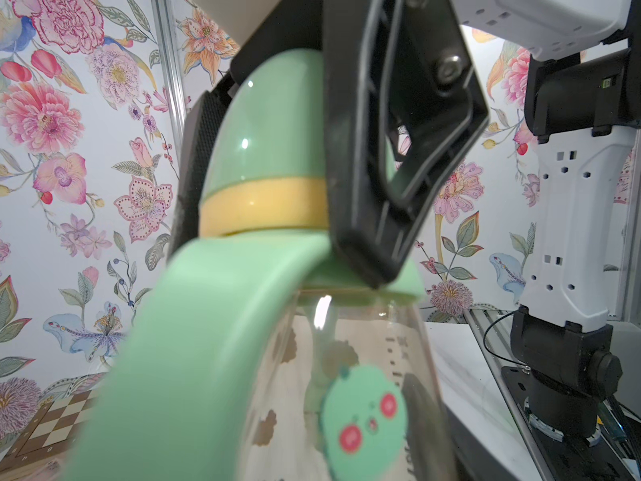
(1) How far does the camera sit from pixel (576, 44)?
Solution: Judging by eye, pixel (576, 44) is 24.4 cm from the camera.
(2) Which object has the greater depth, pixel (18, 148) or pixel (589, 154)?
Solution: Between pixel (18, 148) and pixel (589, 154), the object deeper in the scene is pixel (18, 148).
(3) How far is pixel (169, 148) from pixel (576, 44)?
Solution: Between pixel (169, 148) and pixel (576, 44), the distance is 82.6 cm.
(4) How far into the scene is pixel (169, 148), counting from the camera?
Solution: Pixel (169, 148) lies at roughly 74.0 cm from the camera.
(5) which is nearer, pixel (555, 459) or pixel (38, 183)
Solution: Of pixel (555, 459) and pixel (38, 183), nearest the camera position is pixel (555, 459).
